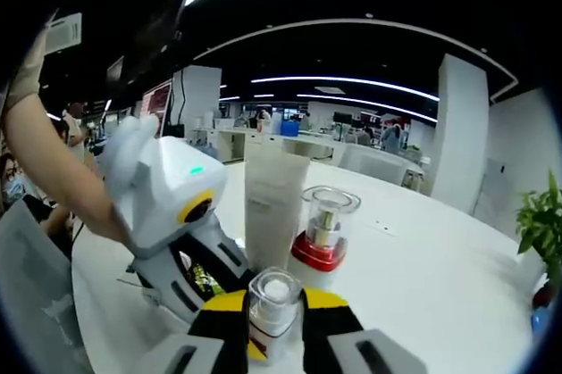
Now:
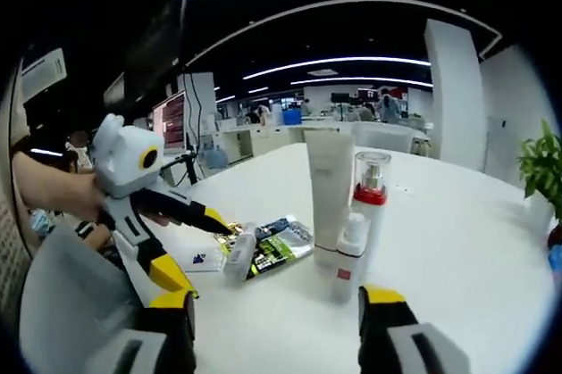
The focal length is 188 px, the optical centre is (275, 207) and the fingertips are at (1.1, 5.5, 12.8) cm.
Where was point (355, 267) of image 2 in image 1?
[272, 345]
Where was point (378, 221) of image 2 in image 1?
[323, 286]
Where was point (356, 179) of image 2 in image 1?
[301, 221]
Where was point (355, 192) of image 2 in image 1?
[294, 245]
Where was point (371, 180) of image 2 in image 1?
[320, 232]
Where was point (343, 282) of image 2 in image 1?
[262, 352]
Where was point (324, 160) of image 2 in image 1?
[263, 190]
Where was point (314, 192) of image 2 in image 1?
[247, 227]
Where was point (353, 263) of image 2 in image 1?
[269, 341]
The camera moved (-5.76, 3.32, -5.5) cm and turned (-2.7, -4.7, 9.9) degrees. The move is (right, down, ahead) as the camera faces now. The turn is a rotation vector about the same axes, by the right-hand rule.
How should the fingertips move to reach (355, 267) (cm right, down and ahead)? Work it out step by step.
Same point in image 1: (272, 345)
Lens distortion: too large to triangulate
Estimated depth ≈ 17.5 cm
Right of the camera ≈ 8.2 cm
Down from the camera ≈ 6.2 cm
From the fingertips = (right, down, depth) - fingertips = (8.2, 6.2, 17.5) - (1.1, 5.5, 12.8) = (7.1, 0.7, 4.7) cm
Would the fingertips close on that exact spot? no
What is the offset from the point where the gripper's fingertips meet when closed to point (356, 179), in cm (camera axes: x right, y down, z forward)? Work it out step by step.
Same point in image 1: (301, 221)
Lens distortion: too large to triangulate
Estimated depth ≈ 20.0 cm
Right of the camera ≈ 9.2 cm
Down from the camera ≈ -3.2 cm
From the fingertips = (right, down, depth) - fingertips = (9.2, -3.2, 20.0) - (1.1, 5.5, 12.8) = (8.1, -8.7, 7.2) cm
Would the fingertips close on that exact spot? no
